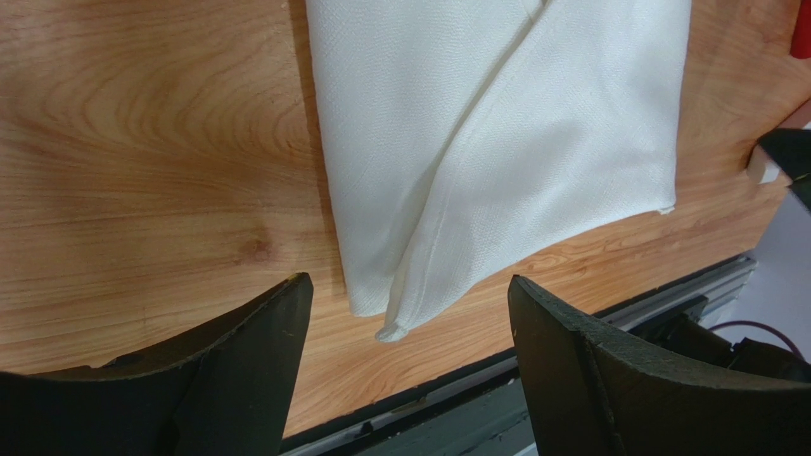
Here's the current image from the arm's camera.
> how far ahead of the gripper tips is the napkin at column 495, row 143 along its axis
7.6 cm
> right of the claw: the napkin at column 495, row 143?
yes
